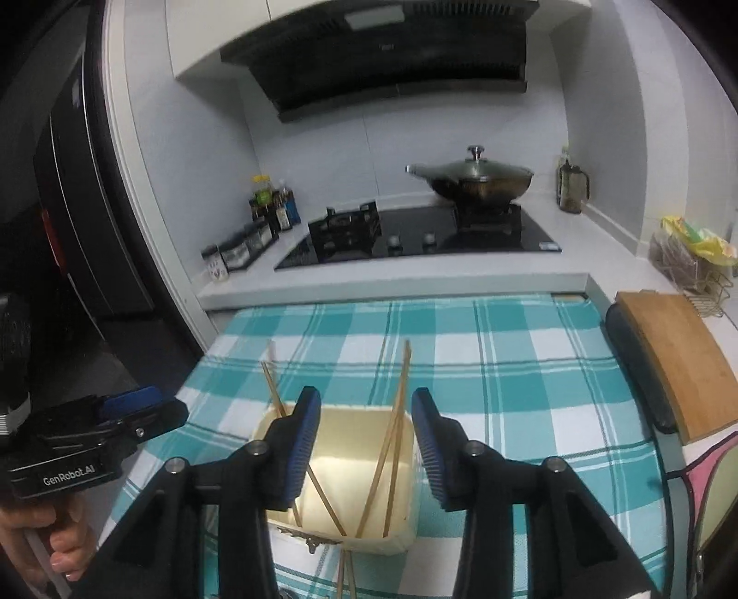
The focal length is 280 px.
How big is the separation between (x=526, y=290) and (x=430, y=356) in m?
0.265

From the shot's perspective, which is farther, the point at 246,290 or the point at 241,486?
the point at 246,290

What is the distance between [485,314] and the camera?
0.507 m

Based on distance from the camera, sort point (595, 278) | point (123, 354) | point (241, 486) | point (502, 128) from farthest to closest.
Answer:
point (123, 354) → point (502, 128) → point (595, 278) → point (241, 486)

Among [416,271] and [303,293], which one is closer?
[416,271]

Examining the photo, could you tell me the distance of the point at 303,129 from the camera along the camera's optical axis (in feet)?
2.968

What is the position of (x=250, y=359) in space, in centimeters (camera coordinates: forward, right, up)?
(54.5, -23.3, -8.3)

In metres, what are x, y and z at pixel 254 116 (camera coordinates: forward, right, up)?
(0.882, -0.452, 0.835)

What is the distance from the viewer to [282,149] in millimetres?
967

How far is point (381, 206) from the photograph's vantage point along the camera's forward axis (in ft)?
3.333

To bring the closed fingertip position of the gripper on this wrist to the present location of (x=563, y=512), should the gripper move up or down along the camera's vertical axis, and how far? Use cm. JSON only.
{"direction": "down", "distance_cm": 1.7}

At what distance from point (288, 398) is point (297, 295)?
0.284 metres

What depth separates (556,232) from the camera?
0.627 m

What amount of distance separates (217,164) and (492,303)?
95.4cm

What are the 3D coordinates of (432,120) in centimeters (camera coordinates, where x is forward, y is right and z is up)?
(80.2, 24.3, 70.2)

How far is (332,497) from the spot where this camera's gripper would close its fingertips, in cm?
25.0

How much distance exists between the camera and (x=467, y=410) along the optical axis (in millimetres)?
359

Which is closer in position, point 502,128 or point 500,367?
point 500,367

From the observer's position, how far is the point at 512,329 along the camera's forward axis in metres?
0.462

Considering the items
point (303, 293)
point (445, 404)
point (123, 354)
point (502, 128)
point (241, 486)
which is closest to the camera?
point (241, 486)

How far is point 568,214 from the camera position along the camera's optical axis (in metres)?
0.727

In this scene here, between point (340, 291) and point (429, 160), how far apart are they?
2.153 ft

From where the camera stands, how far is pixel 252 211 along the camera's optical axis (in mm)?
975

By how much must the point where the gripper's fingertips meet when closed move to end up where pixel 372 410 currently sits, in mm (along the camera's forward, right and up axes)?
(125, 7, -48)

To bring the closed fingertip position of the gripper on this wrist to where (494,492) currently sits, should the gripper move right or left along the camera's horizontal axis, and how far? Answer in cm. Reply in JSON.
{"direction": "right", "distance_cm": 3.5}

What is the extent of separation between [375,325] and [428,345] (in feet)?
0.387

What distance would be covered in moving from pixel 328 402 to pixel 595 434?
1.315 ft
